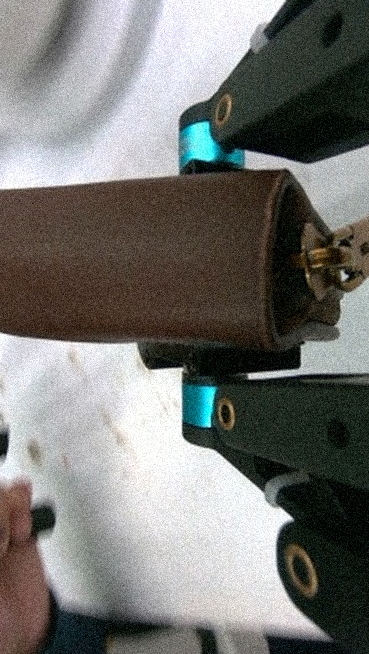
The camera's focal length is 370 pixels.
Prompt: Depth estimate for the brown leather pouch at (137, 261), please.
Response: 72 millimeters

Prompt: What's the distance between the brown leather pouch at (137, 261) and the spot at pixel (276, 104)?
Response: 36 millimeters

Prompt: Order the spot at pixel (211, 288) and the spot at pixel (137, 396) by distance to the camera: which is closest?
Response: The spot at pixel (211, 288)

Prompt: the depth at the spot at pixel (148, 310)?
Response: 74 millimeters

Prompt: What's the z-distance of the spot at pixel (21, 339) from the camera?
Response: 317 millimeters

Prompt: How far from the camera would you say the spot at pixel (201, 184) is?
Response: 73 millimeters

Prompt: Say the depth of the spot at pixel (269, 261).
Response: 66 millimeters

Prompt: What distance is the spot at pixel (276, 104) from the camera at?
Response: 60 millimeters

